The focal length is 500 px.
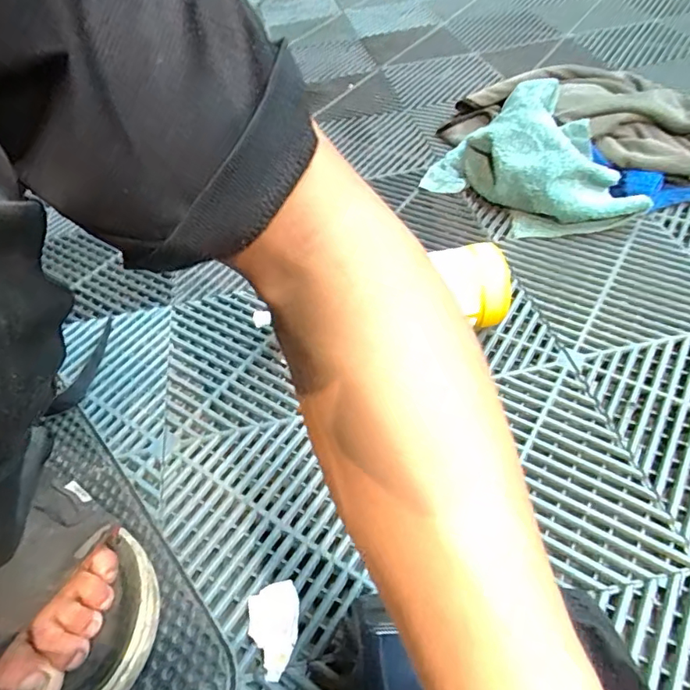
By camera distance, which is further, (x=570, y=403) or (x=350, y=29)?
(x=350, y=29)

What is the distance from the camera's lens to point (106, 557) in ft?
1.208

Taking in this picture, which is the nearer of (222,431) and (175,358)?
(222,431)

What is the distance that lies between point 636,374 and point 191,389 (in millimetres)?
435

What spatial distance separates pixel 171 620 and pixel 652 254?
611 mm

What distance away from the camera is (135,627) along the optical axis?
0.339m

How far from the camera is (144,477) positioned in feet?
1.478

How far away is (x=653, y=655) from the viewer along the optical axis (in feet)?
1.105

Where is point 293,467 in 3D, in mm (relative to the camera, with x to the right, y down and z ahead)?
(-46, 108, 446)

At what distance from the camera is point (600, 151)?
64.8cm

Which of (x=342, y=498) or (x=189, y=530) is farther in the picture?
(x=189, y=530)

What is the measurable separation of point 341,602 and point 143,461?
0.217 m

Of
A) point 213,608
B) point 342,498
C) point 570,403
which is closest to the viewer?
point 342,498

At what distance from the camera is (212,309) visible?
1.933 feet

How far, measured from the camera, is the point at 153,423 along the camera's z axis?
48.7 cm

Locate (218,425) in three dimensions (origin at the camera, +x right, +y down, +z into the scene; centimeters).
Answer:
(-12.0, 7.6, 47.9)

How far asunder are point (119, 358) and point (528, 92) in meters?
0.592

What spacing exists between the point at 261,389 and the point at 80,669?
257 millimetres

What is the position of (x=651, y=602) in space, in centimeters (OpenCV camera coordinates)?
(21.7, 18.2, 35.6)

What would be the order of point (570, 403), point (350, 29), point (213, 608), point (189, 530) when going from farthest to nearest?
point (350, 29) → point (570, 403) → point (189, 530) → point (213, 608)

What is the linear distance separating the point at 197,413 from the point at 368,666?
10.46 inches

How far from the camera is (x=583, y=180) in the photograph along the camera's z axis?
60.5 cm

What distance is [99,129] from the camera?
0.458 feet
